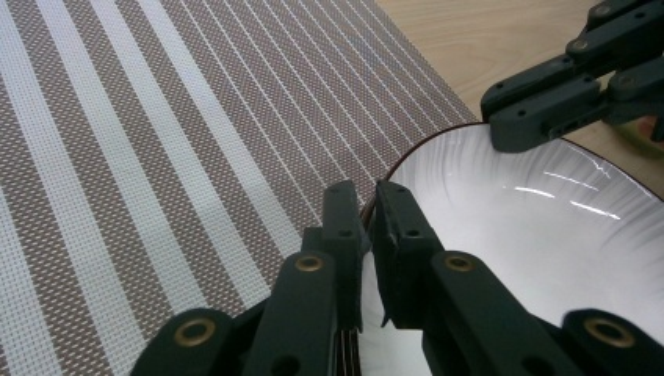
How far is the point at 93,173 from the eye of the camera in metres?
0.138

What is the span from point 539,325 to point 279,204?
4.62 inches

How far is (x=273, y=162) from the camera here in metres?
0.165

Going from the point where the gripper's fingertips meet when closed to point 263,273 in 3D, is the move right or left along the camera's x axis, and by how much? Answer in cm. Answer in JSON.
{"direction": "left", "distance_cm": 3.8}

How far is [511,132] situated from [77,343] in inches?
7.01

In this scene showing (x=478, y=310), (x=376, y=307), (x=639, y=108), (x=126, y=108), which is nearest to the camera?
(x=478, y=310)

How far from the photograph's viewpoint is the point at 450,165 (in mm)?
148

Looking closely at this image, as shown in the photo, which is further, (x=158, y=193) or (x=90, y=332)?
(x=158, y=193)

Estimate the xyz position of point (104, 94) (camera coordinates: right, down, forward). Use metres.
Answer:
(-0.106, -0.043, 0.157)

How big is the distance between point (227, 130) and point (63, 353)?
0.348 ft

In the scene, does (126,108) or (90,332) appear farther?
(126,108)

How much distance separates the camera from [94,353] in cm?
11.0

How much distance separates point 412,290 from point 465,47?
251mm

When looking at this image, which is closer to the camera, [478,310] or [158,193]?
[478,310]

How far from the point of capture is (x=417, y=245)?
75mm

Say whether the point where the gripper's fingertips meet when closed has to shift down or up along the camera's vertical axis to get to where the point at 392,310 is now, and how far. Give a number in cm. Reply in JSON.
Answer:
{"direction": "down", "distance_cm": 2.3}

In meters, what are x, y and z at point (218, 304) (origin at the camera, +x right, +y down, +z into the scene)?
(-0.043, 0.044, 0.128)

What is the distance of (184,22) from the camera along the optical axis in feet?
0.636

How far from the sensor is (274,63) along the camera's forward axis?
19.9cm

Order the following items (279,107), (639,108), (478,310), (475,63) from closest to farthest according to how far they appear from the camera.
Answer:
1. (478,310)
2. (639,108)
3. (279,107)
4. (475,63)

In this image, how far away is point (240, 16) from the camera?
210mm

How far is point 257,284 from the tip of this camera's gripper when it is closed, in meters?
0.056

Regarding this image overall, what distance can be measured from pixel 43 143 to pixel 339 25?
18.3cm

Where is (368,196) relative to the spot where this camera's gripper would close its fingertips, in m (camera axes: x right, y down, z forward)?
(0.008, -0.002, 0.060)

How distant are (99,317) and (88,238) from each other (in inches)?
1.17

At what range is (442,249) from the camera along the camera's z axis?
3.00 inches

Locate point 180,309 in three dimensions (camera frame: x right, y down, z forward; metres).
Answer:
(-0.055, 0.045, 0.123)
